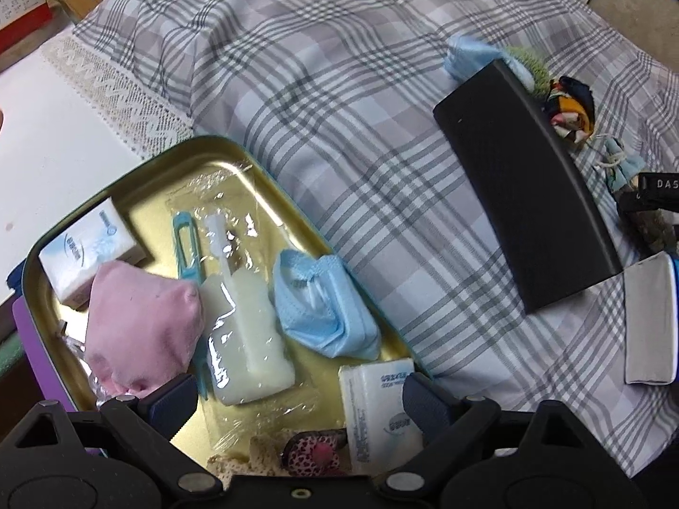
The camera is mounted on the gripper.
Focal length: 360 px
Input: If the white tissue pack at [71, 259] got shoved away from the green fuzzy ball, would it move to the right from the camera's view?
Output: No.
Input: If a robot used the green fuzzy ball's position as its estimate of where the light blue soft pouch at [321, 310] is, which way would that estimate be off in the image, right or left?
Output: Right.
Input: Poking the white tissue pack so it moves toward the image's vertical centre line: left or right side?
Output: Left.
